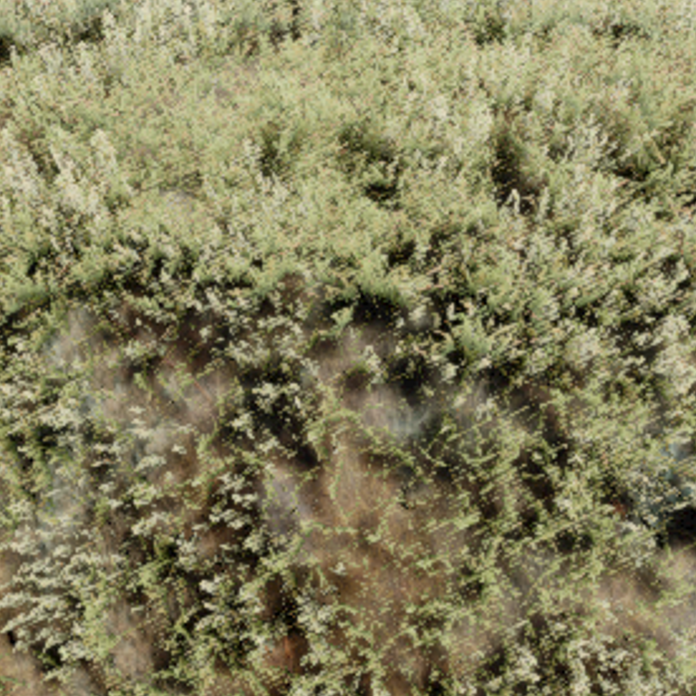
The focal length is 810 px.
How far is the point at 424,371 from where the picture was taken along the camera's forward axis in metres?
2.65

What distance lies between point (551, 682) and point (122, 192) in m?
2.07

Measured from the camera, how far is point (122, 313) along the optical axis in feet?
9.06

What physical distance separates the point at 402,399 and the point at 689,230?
38.0 inches

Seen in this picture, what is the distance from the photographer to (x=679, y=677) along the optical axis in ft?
7.45

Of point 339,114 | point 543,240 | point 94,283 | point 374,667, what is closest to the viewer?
point 374,667

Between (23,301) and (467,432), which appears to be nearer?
(467,432)

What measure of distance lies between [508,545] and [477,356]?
588 mm

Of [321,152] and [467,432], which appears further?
[321,152]

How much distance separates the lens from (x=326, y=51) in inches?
127

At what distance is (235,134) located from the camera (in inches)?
111

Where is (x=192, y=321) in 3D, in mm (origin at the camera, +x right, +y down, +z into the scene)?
(-527, -81, 2744)

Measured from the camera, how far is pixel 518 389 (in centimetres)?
263

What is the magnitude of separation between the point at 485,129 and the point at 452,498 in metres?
1.19

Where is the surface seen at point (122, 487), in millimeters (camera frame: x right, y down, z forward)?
(-771, 475, 2657)

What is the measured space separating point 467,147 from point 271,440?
3.59ft

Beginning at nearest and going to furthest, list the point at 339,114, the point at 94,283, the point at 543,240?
1. the point at 543,240
2. the point at 94,283
3. the point at 339,114

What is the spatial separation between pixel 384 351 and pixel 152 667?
1.29 meters

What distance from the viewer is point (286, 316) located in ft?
8.96

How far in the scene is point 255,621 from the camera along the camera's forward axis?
2509 mm

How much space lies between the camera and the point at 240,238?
2674 millimetres

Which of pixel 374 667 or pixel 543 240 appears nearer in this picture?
pixel 374 667

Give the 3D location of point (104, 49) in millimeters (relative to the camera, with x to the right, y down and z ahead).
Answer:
(-924, -1088, 3194)
